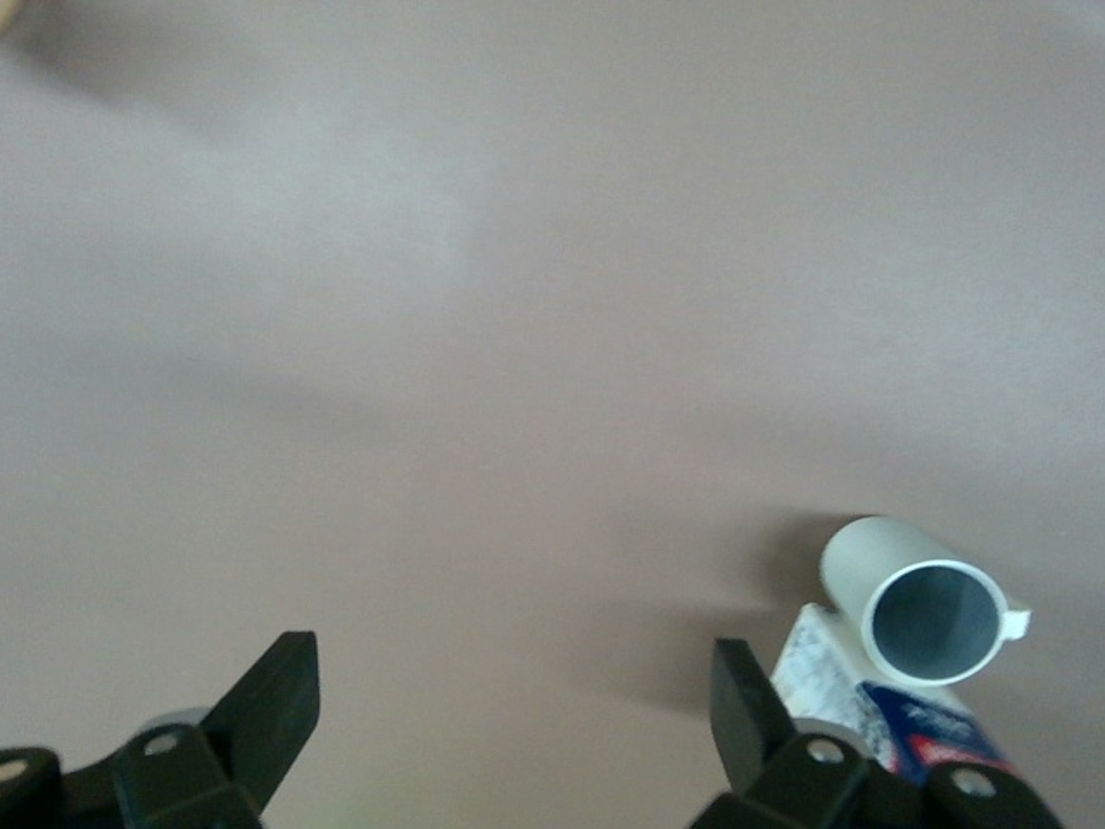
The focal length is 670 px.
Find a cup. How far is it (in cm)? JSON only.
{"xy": [929, 617], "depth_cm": 46.0}
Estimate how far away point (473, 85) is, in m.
0.46
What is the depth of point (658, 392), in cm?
48.7
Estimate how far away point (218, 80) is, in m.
0.47
